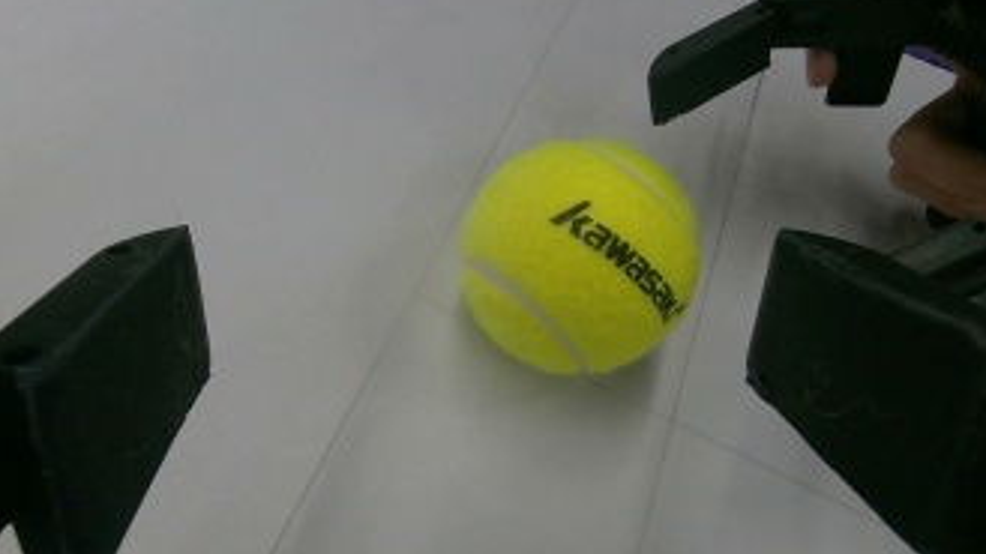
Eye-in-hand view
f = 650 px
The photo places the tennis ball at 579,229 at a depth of 0.16 metres.
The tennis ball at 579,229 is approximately 0.06 metres in width.
